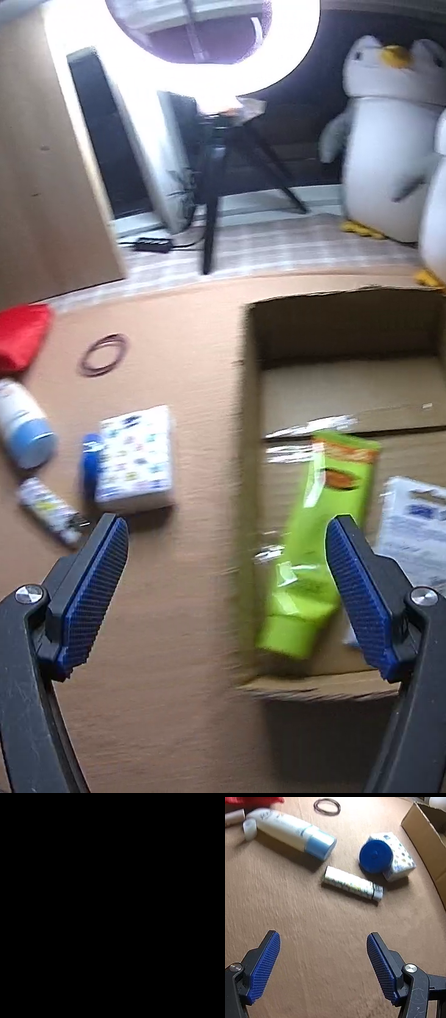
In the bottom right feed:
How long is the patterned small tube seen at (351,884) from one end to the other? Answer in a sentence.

It's 8.3 cm long.

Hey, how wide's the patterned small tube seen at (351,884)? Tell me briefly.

2.4 cm, roughly.

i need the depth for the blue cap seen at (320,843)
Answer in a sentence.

I'd estimate 21.3 cm.

